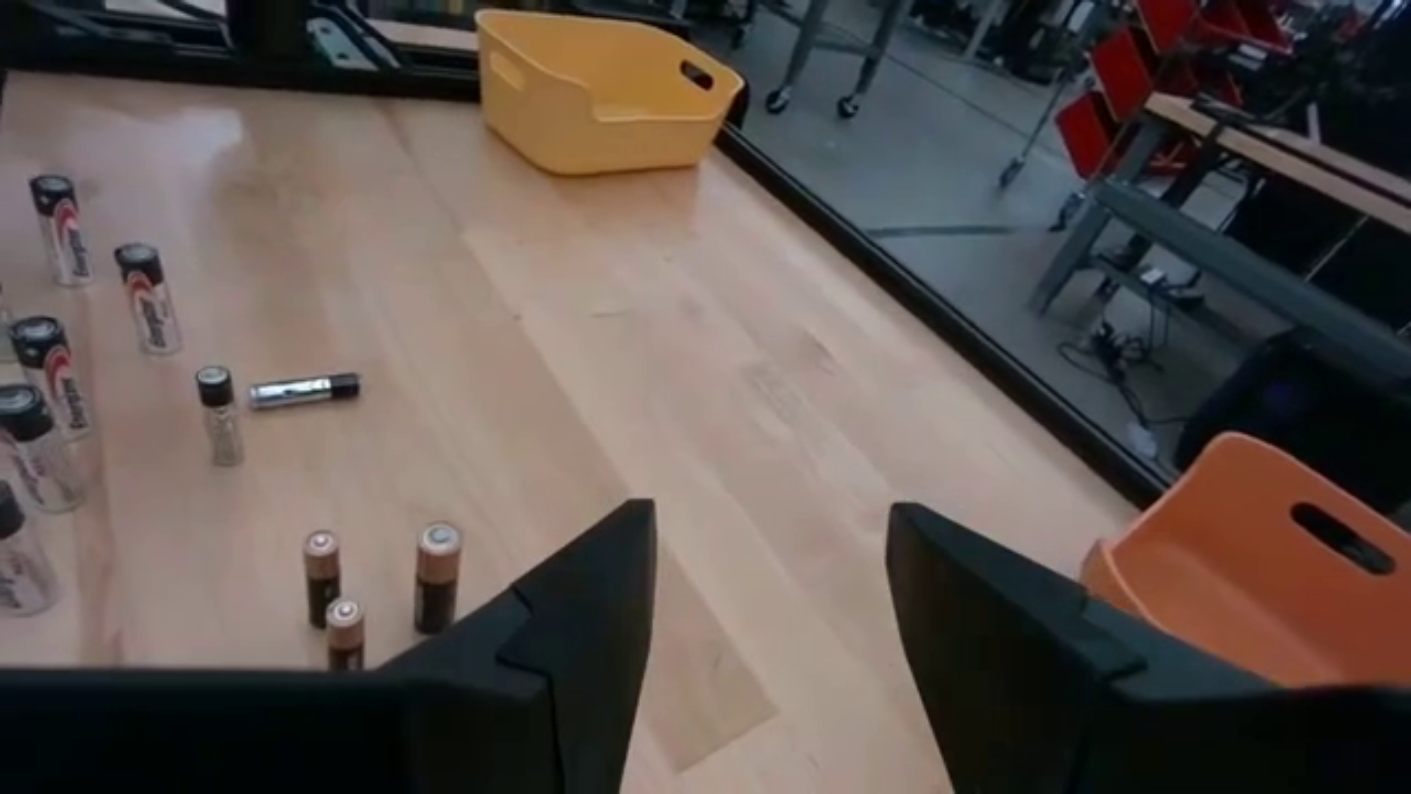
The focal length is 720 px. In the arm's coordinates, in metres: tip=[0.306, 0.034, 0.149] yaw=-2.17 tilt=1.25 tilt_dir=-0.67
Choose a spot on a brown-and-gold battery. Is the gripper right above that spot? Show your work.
Brown-and-gold battery: at (437, 548)
Where the gripper would land: below the image
Offset right in the image ≈ -0.074 m
Offset up in the image ≈ 0.071 m
Image right, in the arm's axes = (cos(yaw), sin(yaw)) = (cos(-2.17), sin(-2.17)) = (-0.564, -0.826)
Image up, in the arm's axes = (-sin(yaw), cos(yaw)) = (0.826, -0.564)
Move = offset right × image right + offset up × image up = -0.074 × (-0.564, -0.826) + 0.071 × (0.826, -0.564) = (0.100, 0.021) m
Target = tip + move = (0.306, 0.034) + (0.100, 0.021) = (0.406, 0.055) m
Length of the move = √(0.100² + 0.021²) = 0.102 m
Lined up (within 0.02 m)? 0.102 ≥ 0.02, so no
